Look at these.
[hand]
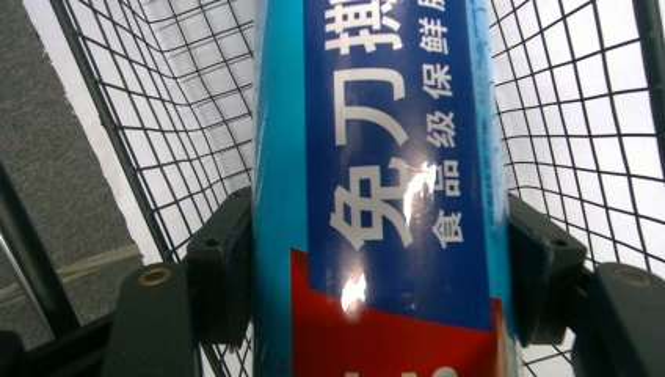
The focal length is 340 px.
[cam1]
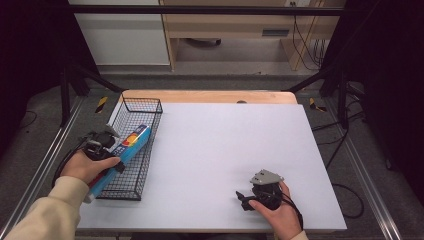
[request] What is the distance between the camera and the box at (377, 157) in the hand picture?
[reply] 6.0 centimeters
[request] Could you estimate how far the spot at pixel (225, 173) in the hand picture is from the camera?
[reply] 18.4 centimeters
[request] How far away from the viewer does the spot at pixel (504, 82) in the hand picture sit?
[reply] 18.5 centimeters
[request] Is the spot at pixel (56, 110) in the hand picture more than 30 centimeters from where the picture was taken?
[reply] Yes
